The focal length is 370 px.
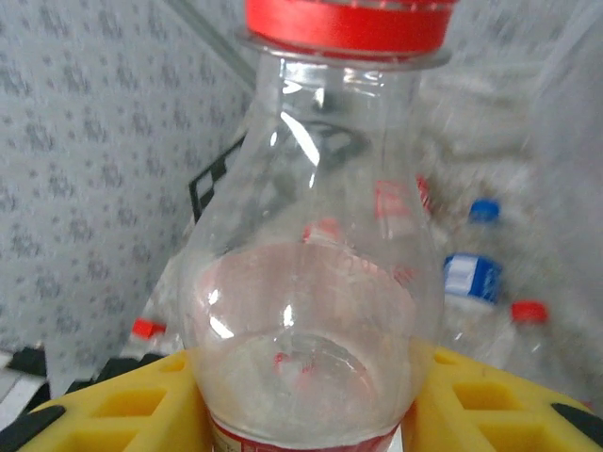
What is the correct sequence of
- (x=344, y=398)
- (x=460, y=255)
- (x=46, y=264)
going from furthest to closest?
(x=46, y=264)
(x=460, y=255)
(x=344, y=398)

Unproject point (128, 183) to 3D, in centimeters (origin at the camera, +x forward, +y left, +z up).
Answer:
(72.5, 34.5, 8.6)

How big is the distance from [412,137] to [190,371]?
516 mm

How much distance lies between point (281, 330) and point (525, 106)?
1.662 feet

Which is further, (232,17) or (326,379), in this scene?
(232,17)

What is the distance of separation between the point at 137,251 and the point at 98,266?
7.8cm

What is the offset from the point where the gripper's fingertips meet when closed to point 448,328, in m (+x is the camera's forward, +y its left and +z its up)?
(0.310, -0.159, -0.077)

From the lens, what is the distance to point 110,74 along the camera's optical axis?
661mm

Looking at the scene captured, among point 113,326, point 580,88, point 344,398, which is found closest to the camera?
point 344,398

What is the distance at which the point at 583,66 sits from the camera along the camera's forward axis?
1.426 feet

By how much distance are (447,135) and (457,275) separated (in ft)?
0.75

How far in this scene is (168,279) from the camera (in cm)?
73.6

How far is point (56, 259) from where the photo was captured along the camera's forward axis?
660 mm

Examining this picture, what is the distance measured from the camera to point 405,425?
84 millimetres

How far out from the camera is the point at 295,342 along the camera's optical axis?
0.220 feet

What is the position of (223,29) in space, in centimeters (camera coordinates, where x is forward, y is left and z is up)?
(74.9, 16.2, 40.4)

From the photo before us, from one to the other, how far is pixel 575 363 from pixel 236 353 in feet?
1.25

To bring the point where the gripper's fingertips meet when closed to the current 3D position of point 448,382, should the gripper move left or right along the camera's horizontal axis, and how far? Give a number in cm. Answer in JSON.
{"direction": "right", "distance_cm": 2.7}

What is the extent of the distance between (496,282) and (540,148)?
0.18m

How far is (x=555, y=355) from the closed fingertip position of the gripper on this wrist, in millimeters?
351

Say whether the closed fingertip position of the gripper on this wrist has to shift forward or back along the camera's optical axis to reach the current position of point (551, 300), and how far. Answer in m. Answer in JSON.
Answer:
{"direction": "forward", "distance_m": 0.265}

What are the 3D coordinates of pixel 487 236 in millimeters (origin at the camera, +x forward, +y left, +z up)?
(418, -211, -12)

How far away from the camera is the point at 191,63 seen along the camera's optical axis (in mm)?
764

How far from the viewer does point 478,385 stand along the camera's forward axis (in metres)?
0.07

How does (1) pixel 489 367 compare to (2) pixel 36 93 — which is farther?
(2) pixel 36 93

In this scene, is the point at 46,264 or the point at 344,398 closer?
the point at 344,398

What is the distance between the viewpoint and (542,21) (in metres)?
0.44
